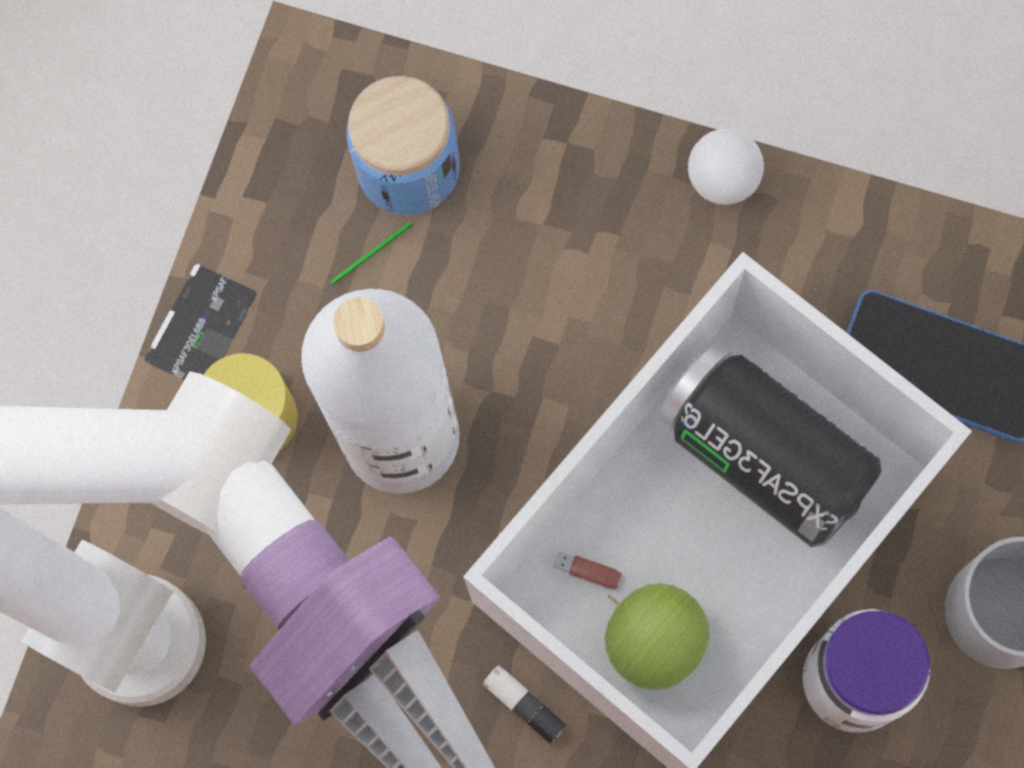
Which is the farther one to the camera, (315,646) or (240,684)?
(240,684)

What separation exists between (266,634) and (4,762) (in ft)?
0.686

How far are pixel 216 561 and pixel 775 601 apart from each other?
0.412 meters

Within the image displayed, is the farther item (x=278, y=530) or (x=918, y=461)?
(x=918, y=461)

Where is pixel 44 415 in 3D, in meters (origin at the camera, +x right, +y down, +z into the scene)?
(-0.258, 0.017, 1.115)

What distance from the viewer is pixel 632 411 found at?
1.433 metres

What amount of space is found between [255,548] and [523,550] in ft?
1.062

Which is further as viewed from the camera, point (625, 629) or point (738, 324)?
point (738, 324)

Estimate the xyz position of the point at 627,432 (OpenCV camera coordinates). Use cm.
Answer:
(8.5, 3.6, 148.7)

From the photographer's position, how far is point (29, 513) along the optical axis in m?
2.274

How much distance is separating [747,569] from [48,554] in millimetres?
521

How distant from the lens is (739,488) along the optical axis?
1.410 metres

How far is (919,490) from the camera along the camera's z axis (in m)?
1.370

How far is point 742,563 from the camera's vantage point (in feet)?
4.851

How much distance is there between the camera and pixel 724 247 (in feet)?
5.059

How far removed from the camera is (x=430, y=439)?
1384 mm

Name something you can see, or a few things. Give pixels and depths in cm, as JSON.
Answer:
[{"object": "battery", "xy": [524, 704], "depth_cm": 144.3}]

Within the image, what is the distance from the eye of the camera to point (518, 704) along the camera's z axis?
1.444 meters
